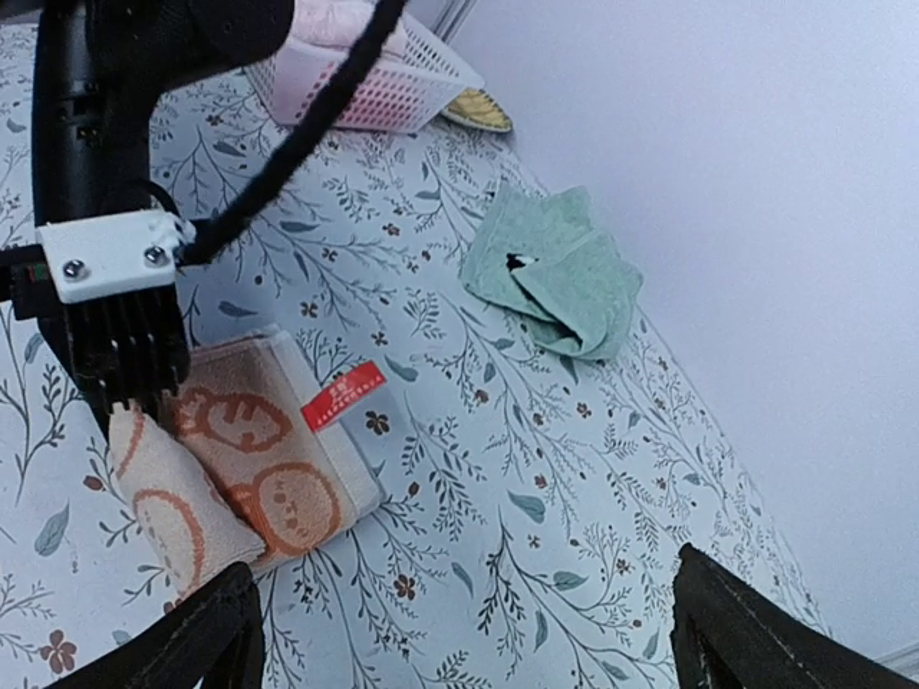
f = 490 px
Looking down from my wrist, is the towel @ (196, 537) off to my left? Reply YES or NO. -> YES
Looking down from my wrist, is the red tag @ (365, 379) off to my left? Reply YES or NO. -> YES
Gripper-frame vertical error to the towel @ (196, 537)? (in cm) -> down: 5.8 centimetres
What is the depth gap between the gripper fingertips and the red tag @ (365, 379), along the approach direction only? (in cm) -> 15.6 centimetres
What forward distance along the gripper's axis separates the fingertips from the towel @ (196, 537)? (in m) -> 0.058 metres
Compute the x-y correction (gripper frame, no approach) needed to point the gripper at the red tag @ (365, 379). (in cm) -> left: 5.1 centimetres; down: 3.8 centimetres
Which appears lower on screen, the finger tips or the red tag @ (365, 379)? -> the finger tips
